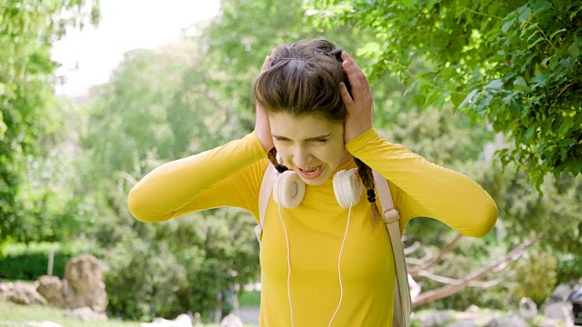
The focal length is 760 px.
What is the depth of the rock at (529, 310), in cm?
1012.5
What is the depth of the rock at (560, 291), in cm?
1104.7
